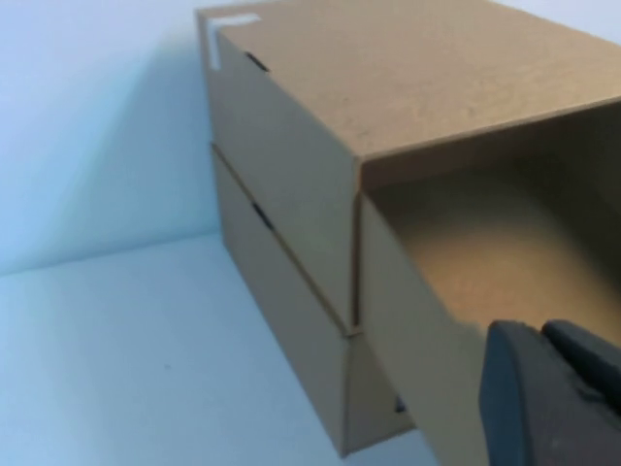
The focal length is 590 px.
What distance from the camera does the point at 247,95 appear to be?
1.587ft

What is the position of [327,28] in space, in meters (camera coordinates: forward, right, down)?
(0.507, 0.020, -0.182)

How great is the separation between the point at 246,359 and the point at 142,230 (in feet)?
0.780

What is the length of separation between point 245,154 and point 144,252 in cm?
25.6

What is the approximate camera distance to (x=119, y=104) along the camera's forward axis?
2.062 feet

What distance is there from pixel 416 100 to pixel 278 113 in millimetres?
101

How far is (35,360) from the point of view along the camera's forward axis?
581 mm

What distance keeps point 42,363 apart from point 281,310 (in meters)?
0.243

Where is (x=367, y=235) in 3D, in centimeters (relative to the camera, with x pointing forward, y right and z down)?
(35.7, 3.8, -0.3)

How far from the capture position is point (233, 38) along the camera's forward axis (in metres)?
0.492

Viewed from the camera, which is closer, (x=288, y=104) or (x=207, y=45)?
(x=288, y=104)

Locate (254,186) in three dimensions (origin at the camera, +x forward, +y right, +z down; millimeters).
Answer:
(542, -46, -50)

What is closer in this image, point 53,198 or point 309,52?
point 309,52

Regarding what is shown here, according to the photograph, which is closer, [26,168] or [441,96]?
[441,96]

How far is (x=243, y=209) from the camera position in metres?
0.591

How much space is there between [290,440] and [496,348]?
42.5 cm

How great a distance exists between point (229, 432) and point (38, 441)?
16.2 cm

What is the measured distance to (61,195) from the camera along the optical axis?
2.170 feet

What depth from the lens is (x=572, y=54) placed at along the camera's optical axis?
0.439 meters

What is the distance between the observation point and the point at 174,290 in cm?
66.9

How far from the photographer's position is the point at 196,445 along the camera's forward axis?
1.640 ft
